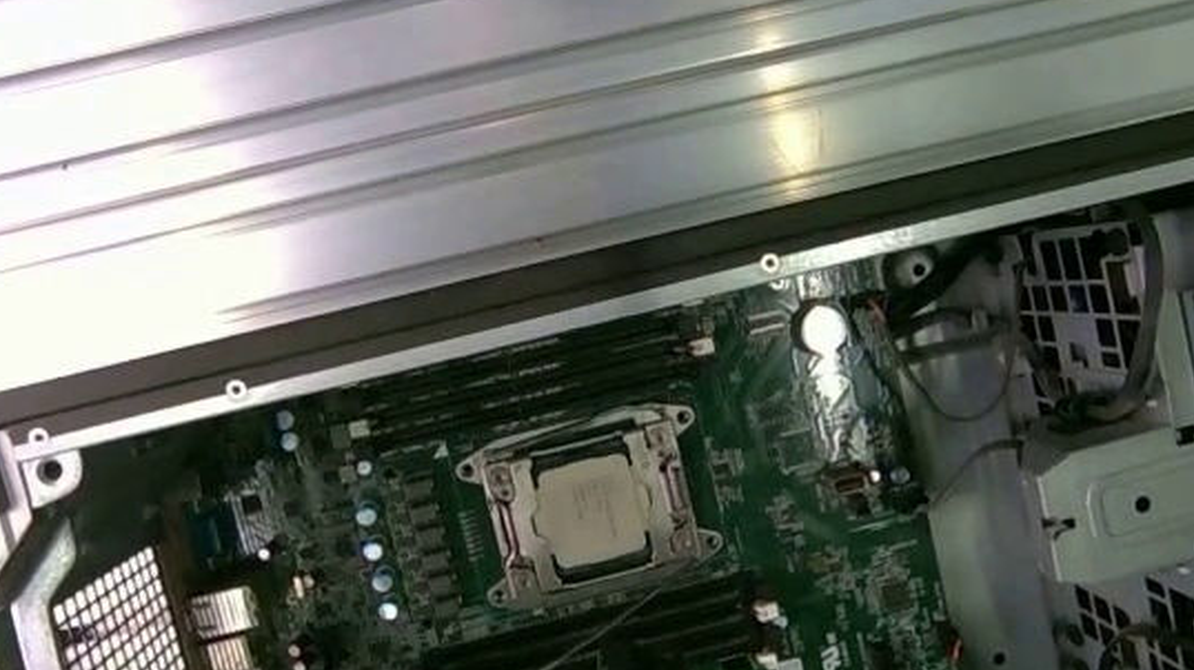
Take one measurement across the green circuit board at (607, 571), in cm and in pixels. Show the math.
Actual size: about 28.8 cm
Edge pixels: (247, 644), (917, 510)
Size in pixels = sqrt((917 - 247)^2 + (644 - 510)^2) = 683 px
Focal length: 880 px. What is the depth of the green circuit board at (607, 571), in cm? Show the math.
Depth = focal length * actual size / size in pixels = 880 * 28.8 / 683 = 37.1 cm
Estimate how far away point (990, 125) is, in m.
0.397
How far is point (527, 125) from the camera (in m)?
0.387
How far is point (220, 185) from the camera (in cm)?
38.0
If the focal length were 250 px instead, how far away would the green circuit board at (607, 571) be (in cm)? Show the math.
Depth = focal length * actual size / size in pixels = 250 * 28.8 / 683 = 10.5 cm
